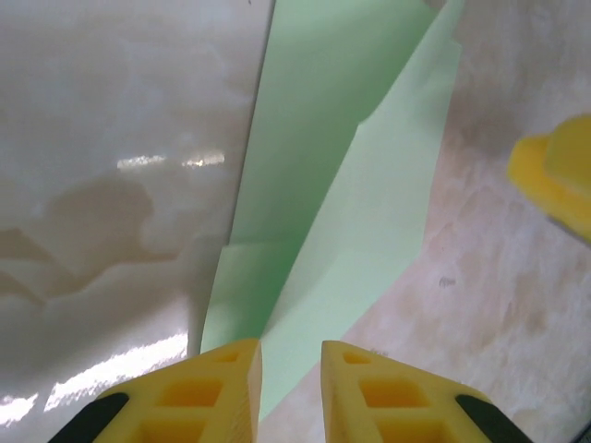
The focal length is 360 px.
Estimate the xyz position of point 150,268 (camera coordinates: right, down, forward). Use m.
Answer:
(-0.040, 0.013, 0.105)

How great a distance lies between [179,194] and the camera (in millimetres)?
106

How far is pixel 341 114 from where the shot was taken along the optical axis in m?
0.13

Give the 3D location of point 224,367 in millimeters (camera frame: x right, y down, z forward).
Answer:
(-13, 29, 74)

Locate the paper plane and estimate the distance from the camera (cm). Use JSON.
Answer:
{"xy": [352, 202], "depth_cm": 14.1}

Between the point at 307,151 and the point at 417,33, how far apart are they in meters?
0.07

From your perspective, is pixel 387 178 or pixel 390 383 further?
pixel 387 178

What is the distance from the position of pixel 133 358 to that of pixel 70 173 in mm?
55

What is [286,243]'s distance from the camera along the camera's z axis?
12.8 centimetres

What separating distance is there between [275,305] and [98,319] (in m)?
0.06

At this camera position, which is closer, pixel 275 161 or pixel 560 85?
pixel 275 161

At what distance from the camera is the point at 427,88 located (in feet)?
0.50

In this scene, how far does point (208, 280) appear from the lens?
11.5 centimetres

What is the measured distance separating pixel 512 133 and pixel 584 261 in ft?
0.51

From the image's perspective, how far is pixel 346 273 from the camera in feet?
0.48

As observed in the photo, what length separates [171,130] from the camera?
102 mm

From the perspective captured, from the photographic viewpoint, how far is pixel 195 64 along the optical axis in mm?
102
